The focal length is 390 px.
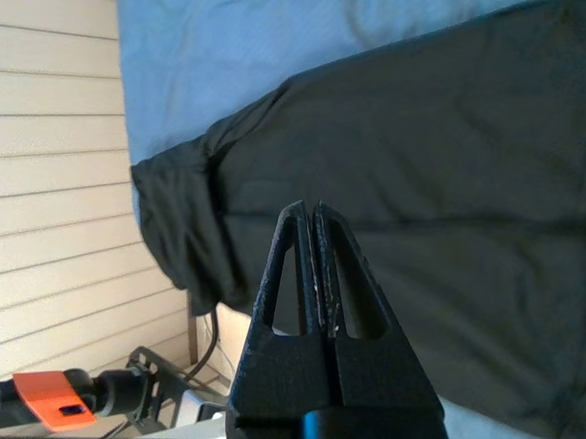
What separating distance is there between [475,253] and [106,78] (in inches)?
52.45

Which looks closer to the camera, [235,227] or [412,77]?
[412,77]

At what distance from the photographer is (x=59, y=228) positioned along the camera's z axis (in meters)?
1.262

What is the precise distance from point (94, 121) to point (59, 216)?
333 millimetres

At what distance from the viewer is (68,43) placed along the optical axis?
3.889ft

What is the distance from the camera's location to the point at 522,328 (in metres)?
0.300

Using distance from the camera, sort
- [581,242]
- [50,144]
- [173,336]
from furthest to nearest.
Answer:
[173,336]
[50,144]
[581,242]

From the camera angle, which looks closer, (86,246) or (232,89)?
(232,89)

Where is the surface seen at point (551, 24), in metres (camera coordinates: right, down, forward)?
(0.163, -0.123, 0.254)

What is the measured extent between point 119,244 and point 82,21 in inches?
29.51

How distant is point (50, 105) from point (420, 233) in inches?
49.39

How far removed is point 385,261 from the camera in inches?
14.24

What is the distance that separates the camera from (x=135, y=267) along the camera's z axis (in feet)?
4.916

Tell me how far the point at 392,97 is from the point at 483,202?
11.2cm

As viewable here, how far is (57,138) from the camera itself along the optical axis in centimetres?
120.9

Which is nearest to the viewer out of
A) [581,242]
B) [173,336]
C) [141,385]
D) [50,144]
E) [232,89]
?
[581,242]

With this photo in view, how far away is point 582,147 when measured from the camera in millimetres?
258

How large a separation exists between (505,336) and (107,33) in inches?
55.53

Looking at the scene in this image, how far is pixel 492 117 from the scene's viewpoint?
0.289 m

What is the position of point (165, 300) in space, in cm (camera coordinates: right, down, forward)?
(-54.1, 34.4, 164.0)

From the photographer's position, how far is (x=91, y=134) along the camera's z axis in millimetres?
1280

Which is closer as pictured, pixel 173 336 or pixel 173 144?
pixel 173 144

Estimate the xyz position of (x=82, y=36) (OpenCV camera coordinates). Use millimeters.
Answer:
(-664, -579, 1210)
